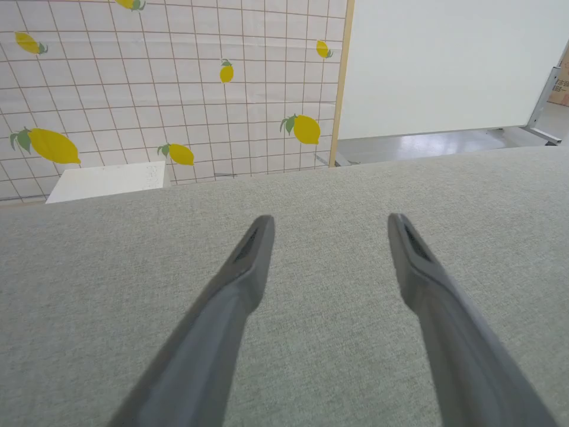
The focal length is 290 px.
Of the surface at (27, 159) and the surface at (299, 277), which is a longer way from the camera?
The surface at (27, 159) is farther.
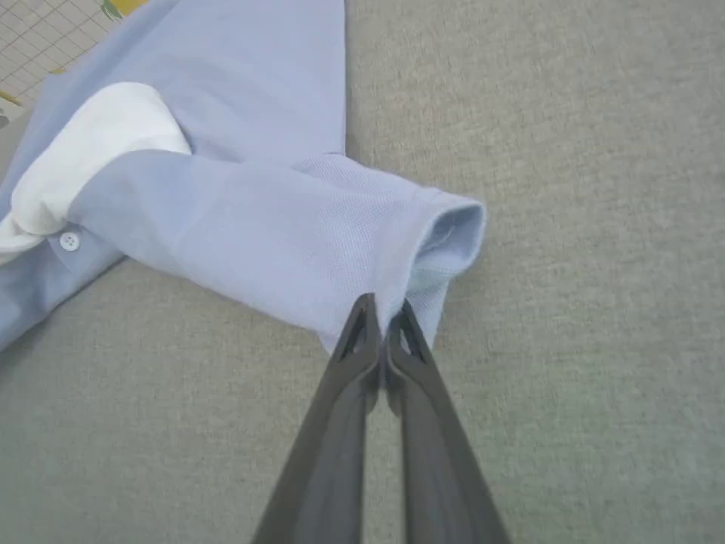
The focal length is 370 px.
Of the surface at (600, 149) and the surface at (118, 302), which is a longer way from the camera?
The surface at (118, 302) is farther.
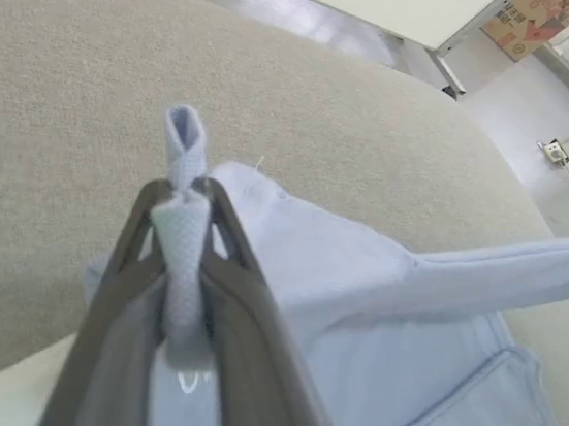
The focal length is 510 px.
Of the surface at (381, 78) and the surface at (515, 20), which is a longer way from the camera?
The surface at (515, 20) is farther.
